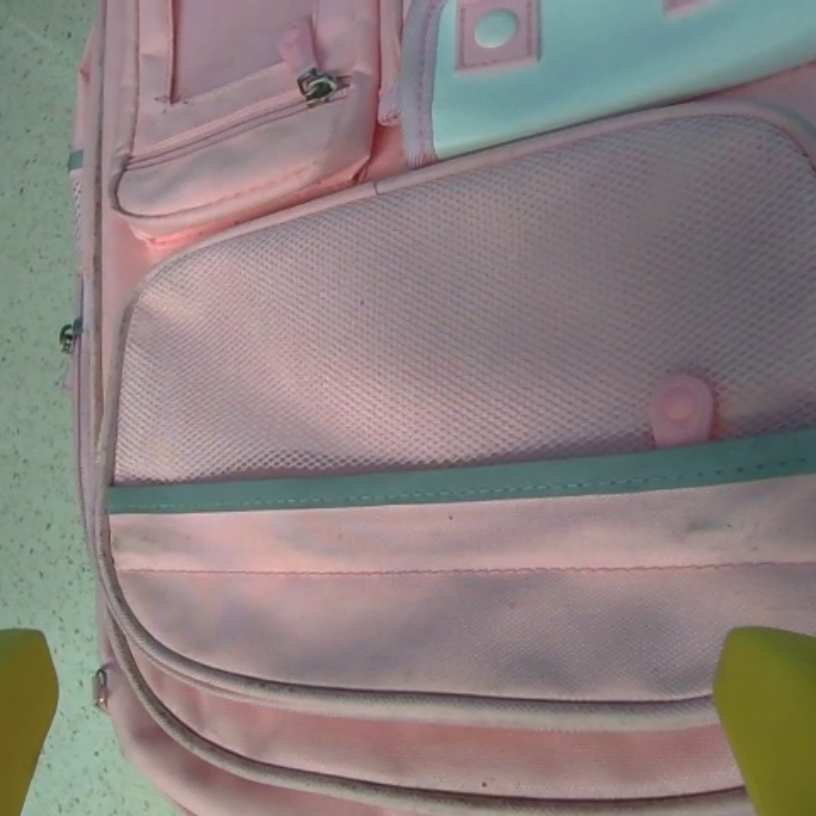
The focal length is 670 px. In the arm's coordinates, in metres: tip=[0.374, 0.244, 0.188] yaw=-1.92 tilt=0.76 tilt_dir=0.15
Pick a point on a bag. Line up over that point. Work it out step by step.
Bag: pixel (490, 408)
Where the gripper would land: (508, 613)
Offset right in the picture ≈ -0.004 m
Offset up in the picture ≈ 0.051 m
Picture right, in the arm's axes = (cos(yaw), sin(yaw)) = (cos(-1.92), sin(-1.92)) = (-0.342, -0.940)
Picture up, in the arm's axes = (-sin(yaw), cos(yaw)) = (0.940, -0.342)
Move = offset right × picture right + offset up × picture up = -0.004 × (-0.342, -0.940) + 0.051 × (0.940, -0.342) = (0.049, -0.014) m
New position = tip + move = (0.374, 0.244) + (0.049, -0.014) = (0.423, 0.230) m
Length of the move = √(0.049² + (-0.014)²) = 0.051 m
Lined up to begin with (within 0.02 m)? 0.051 ≥ 0.02, so no
